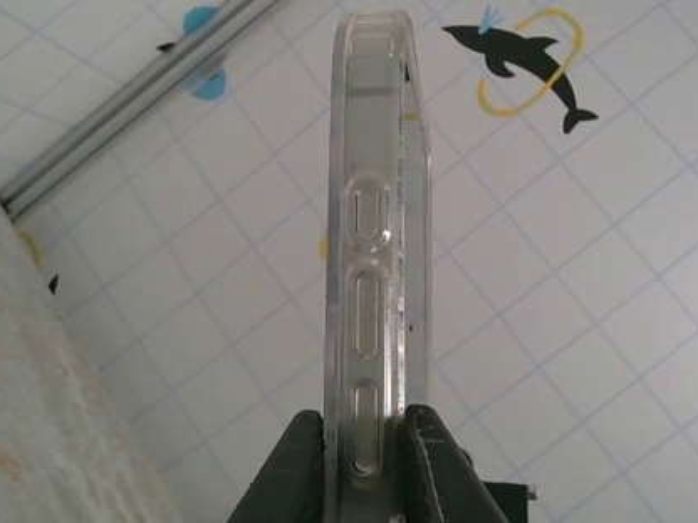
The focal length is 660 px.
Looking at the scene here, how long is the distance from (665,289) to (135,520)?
548mm

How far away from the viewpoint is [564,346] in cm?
67.2

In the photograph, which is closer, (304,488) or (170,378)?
(304,488)

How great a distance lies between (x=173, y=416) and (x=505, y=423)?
361 mm

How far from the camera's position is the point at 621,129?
26.50 inches

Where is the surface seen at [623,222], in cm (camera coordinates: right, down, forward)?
(28.1, -4.1, 66.8)

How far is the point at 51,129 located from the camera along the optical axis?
29.24 inches

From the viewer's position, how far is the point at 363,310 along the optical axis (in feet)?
0.27

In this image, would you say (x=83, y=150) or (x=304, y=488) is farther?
(x=83, y=150)

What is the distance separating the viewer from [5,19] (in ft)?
1.88

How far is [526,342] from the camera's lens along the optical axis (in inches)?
26.74

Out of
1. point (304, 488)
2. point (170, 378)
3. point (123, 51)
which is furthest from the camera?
point (170, 378)

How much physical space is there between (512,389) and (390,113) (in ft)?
2.07

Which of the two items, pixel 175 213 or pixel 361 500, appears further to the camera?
pixel 175 213

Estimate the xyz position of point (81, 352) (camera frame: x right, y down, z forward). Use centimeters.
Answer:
(-27.7, 9.4, 69.0)

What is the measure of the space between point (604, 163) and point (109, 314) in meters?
0.58

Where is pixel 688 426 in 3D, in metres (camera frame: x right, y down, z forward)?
(0.331, 0.160, 0.644)

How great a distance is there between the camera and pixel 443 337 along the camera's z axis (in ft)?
2.28

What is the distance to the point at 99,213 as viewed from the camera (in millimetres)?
784

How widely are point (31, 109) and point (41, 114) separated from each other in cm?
1.5

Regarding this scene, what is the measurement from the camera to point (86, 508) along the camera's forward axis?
553 millimetres

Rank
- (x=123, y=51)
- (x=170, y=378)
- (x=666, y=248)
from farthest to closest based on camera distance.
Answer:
(x=170, y=378) → (x=123, y=51) → (x=666, y=248)

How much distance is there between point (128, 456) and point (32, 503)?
14.2cm
